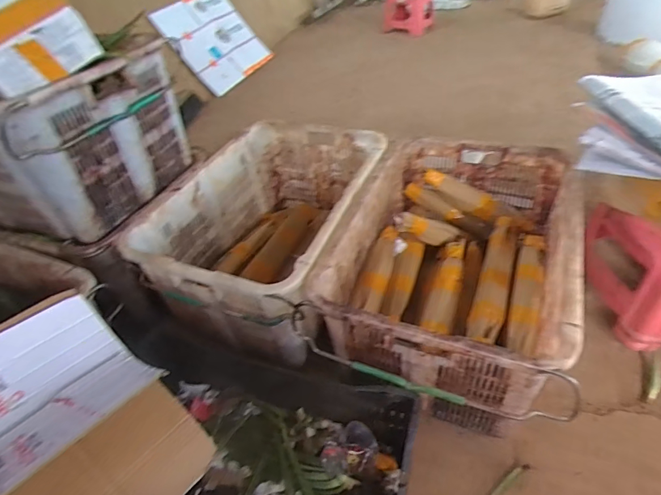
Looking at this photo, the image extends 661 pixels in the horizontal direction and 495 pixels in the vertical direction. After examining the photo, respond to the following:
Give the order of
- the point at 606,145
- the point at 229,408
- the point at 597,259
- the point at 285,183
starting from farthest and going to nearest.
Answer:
the point at 285,183
the point at 597,259
the point at 229,408
the point at 606,145

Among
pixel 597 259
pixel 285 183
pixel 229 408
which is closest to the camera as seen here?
pixel 229 408

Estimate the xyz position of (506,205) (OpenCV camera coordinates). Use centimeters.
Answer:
(50.3, -11.9, 116.5)

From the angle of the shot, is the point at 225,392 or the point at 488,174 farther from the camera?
the point at 488,174

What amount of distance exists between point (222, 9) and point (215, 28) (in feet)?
0.710

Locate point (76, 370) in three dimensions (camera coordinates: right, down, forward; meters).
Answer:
(-0.430, 0.208, 0.691)

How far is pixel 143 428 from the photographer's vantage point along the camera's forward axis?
0.630 meters

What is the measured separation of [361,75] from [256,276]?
1653 millimetres

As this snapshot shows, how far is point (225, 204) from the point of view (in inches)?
47.17

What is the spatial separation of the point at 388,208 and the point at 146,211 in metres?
0.620

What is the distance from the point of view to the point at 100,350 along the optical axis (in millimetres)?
734

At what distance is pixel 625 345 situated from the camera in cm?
101.7

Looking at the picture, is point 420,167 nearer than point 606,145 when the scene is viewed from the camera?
No

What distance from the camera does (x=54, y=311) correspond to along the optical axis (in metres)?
0.708

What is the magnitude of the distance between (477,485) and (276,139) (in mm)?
1089

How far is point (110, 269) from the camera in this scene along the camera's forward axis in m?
0.924

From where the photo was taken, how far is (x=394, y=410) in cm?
78.8

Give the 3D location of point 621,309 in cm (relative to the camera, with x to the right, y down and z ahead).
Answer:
(73.7, 15.7, 103.5)

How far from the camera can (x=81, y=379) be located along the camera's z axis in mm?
679

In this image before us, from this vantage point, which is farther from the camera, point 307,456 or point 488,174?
point 488,174

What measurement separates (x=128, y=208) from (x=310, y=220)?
550 mm

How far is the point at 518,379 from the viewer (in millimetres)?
691

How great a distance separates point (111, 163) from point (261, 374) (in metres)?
0.566
